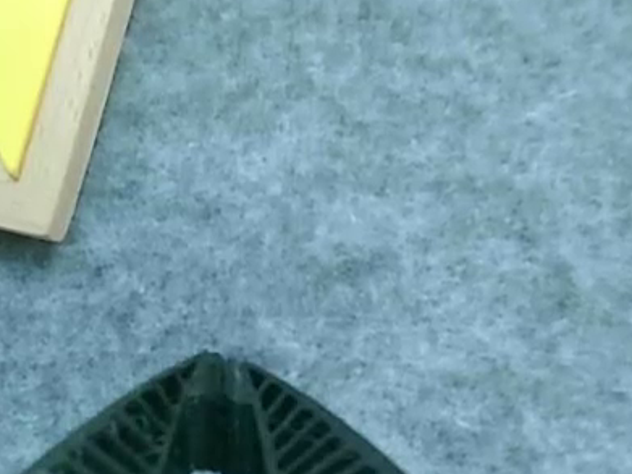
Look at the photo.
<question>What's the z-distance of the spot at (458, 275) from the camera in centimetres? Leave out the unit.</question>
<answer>13.9</answer>
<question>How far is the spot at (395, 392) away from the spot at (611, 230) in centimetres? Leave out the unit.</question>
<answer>5.0</answer>
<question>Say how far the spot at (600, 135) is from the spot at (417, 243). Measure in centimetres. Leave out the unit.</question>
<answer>4.0</answer>
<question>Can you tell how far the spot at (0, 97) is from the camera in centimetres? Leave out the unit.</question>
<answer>14.2</answer>
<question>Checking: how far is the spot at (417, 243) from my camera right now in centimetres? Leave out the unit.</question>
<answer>14.1</answer>
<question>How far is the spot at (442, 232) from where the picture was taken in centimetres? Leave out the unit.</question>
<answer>14.1</answer>
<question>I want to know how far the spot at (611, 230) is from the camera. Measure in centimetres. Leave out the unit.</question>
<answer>13.8</answer>
